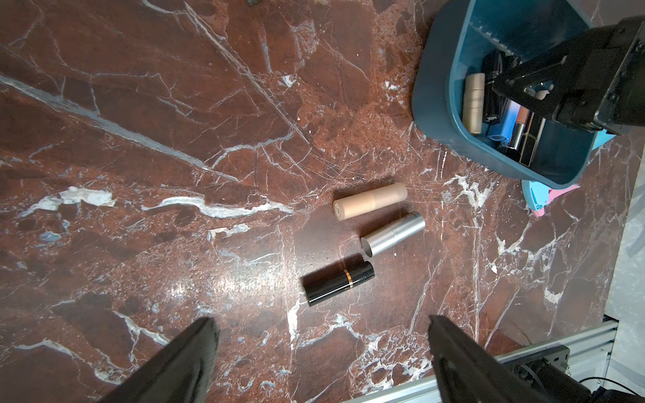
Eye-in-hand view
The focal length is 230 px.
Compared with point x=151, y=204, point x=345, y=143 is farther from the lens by 2.0 inches.
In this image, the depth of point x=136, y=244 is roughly 7.4 inches.
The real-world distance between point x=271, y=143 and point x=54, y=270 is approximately 7.5 inches.
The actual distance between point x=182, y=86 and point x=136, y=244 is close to 5.1 inches.
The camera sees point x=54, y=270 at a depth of 6.8 inches.
